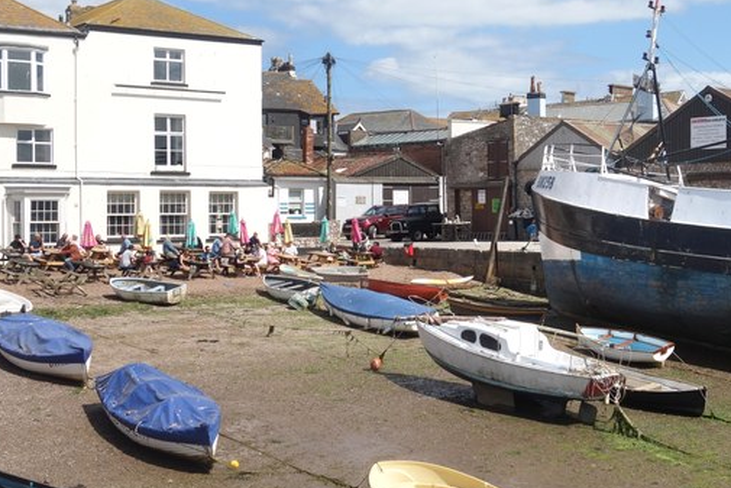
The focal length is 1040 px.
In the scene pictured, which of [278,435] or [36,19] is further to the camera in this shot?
[36,19]

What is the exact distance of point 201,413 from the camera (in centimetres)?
1649

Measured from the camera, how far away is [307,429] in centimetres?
1892

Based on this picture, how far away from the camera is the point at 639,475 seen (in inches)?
676

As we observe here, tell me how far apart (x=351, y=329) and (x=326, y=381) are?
577 cm

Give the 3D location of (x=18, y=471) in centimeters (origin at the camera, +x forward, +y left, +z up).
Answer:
(1619, 524, -343)

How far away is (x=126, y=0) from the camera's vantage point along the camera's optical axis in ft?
131

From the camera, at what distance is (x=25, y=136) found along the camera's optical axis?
3566 centimetres

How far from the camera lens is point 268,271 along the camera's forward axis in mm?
36061

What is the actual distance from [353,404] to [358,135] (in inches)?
2305

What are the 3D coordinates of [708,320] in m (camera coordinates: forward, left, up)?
(26.84, -8.99, -2.01)

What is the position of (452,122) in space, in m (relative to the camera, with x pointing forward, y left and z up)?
(63.99, -5.41, 7.55)

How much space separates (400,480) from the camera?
1514 cm

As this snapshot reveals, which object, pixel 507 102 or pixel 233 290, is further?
pixel 507 102

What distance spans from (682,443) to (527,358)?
3.28 metres

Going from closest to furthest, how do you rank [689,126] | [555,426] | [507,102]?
[555,426]
[689,126]
[507,102]

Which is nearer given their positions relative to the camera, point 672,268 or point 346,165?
point 672,268

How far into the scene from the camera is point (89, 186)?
36709 millimetres

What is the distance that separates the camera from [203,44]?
127 ft

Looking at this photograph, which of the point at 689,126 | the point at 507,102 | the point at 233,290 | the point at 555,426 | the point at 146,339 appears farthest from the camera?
the point at 507,102

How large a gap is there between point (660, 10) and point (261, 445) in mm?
20357

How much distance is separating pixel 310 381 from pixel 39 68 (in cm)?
1884

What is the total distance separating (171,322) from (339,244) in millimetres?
17424
